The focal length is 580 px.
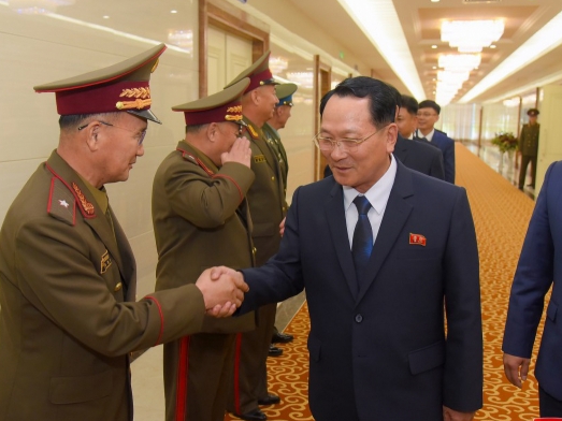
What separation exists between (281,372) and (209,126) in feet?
6.42

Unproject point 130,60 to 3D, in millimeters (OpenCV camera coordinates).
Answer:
(-459, -458, 1807)

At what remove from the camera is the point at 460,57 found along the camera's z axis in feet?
49.0

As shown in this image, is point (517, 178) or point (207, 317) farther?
point (517, 178)

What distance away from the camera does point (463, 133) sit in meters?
45.7

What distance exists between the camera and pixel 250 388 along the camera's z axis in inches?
131

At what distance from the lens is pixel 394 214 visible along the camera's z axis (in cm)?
169

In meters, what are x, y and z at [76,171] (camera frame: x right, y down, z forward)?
(-0.58, -0.11, 1.69)

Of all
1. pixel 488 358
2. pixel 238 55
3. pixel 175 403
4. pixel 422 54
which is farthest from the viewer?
pixel 422 54

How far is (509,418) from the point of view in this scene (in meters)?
3.31

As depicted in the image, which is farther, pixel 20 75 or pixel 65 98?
pixel 20 75

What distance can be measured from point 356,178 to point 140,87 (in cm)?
71

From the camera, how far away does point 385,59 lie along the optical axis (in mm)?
16086

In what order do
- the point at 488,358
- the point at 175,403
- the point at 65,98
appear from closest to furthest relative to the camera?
the point at 65,98 < the point at 175,403 < the point at 488,358

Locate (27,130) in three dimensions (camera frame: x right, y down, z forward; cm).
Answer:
(-129, -41, 303)

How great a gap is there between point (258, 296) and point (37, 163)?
1729 mm

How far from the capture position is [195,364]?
8.24 ft

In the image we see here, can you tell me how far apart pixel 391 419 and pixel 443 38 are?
1014 centimetres

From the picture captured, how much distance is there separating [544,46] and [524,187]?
147 inches

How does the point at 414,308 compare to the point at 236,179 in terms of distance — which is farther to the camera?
the point at 236,179

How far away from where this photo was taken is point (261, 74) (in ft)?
11.7

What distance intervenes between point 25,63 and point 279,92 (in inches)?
70.7

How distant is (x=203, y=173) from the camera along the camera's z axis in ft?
8.36
